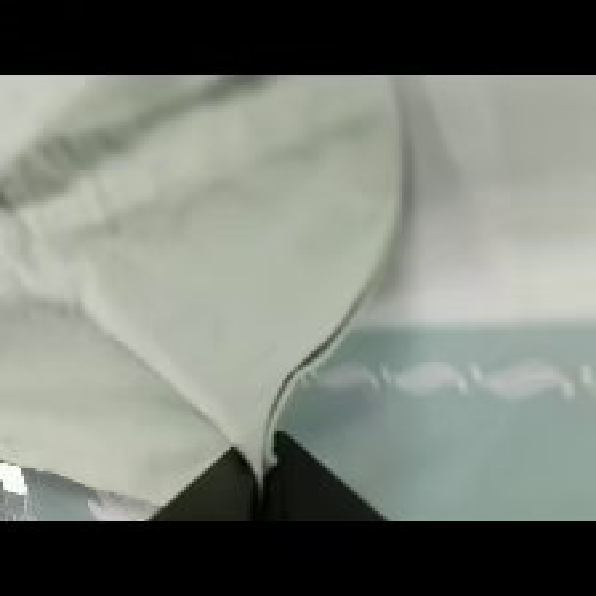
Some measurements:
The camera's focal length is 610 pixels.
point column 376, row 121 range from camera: 8.4 in
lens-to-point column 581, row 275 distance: 7.5 in
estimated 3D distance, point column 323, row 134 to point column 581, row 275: 3.9 in
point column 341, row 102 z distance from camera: 8.5 in
